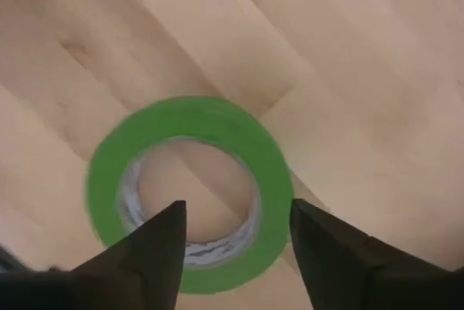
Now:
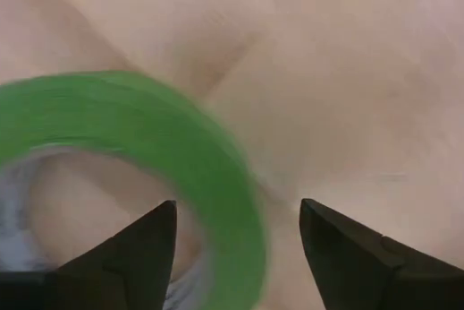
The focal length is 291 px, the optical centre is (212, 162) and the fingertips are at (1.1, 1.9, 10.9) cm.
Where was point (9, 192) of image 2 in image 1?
[137, 165]
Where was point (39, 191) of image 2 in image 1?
[150, 166]
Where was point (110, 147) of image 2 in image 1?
[212, 140]
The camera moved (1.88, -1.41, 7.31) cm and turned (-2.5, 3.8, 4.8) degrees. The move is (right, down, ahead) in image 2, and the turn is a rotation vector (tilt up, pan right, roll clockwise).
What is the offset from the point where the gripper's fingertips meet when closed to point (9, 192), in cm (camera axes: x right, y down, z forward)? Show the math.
In image 1: (137, 165)
Lens distortion: small
With the camera's turn undone = (137, 165) rotated by (2.5, -3.8, -4.8) degrees = (116, 159)
Shift in x = 116 - 9 = 107 px
Pixels from centre = 116 - 212 = -96 px
Depth = (focal length · move right - pixels from centre · move ahead) / shift = (291 · 1.88 - (-96) · 7.31) / 107 = (547.08 - (-701.76)) / 107 = 1248.84 / 107 = 11.7 cm
Right of the camera = (x - centre x) · depth / focal length = (9 - 212) · 11.7 / 291 = -8.2 cm
Down from the camera = (y - centre y) · depth / focal length = (192 - 162) · 11.7 / 291 = 1.2 cm
Offset = (right, down, depth) - fingertips = (-8.2, 1.2, 11.7) - (1.1, 1.9, 10.9) = (-9.3, -0.7, 0.8) cm
Would the fingertips close on that exact spot? no
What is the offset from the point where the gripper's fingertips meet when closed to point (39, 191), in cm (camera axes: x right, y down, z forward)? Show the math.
In image 1: (150, 166)
Lens distortion: small
With the camera's turn undone = (150, 166) rotated by (2.5, -3.8, -4.8) degrees = (130, 159)
Shift in x = 130 - 39 = 91 px
Pixels from centre = 130 - 212 = -82 px
Depth = (focal length · move right - pixels from centre · move ahead) / shift = (291 · 1.88 - (-82) · 7.31) / 91 = (547.08 - (-599.42)) / 91 = 1146.5 / 91 = 12.6 cm
Right of the camera = (x - centre x) · depth / focal length = (39 - 212) · 12.6 / 291 = -7.5 cm
Down from the camera = (y - centre y) · depth / focal length = (191 - 162) · 12.6 / 291 = 1.3 cm
Offset = (right, down, depth) - fingertips = (-7.5, 1.3, 12.6) - (1.1, 1.9, 10.9) = (-8.6, -0.6, 1.7) cm
Would the fingertips close on that exact spot? no
